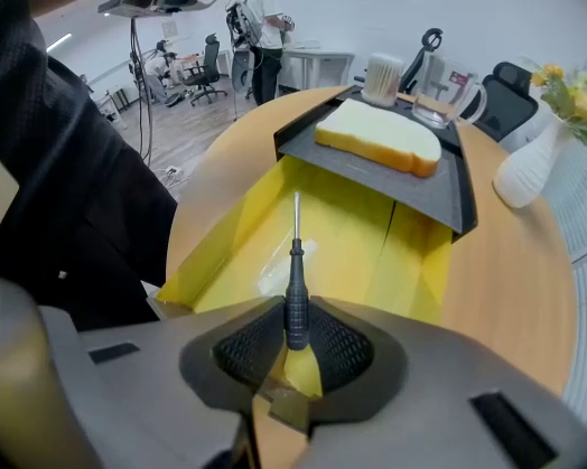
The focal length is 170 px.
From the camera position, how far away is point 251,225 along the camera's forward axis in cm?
18.6

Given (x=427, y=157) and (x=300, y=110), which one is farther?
(x=300, y=110)

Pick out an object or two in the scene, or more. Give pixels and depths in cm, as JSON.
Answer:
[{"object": "pale yellow bread-shaped block", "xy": [380, 140], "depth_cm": 13.7}, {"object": "black tray", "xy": [454, 186], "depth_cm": 13.4}, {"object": "open yellow container", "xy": [335, 237], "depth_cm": 18.0}, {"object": "small screwdriver", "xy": [295, 289], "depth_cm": 11.8}]

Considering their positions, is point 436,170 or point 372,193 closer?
point 436,170

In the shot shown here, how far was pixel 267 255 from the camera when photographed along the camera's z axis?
0.175m

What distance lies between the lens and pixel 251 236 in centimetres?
18.6

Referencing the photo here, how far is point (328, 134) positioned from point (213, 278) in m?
0.190

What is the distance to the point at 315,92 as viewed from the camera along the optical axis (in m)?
0.402

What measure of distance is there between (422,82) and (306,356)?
36.1 cm

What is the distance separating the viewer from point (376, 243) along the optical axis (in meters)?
0.173

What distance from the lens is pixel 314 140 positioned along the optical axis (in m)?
0.170

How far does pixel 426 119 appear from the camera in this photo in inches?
6.77

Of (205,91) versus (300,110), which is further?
(205,91)

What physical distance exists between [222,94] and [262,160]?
3.248 metres

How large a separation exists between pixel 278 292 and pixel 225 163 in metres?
0.214

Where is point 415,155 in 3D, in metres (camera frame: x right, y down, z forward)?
(0.117, -0.074, 0.128)

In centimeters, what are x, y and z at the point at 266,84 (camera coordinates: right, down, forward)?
(-28.8, -146.5, 127.8)

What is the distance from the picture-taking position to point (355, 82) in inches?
56.63
